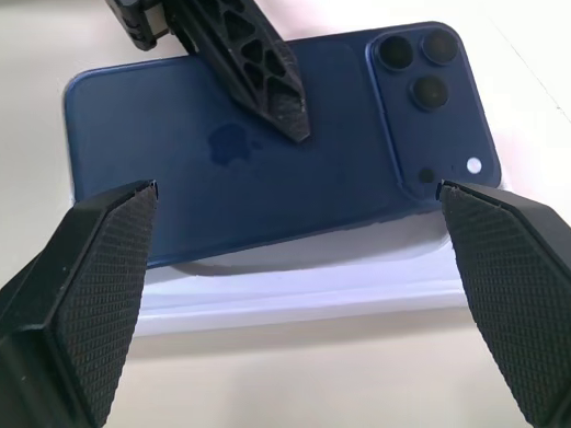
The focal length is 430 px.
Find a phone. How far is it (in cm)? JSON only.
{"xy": [399, 122], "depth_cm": 16.6}
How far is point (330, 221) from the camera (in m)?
0.157
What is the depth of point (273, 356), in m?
0.153
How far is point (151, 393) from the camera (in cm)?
14.3
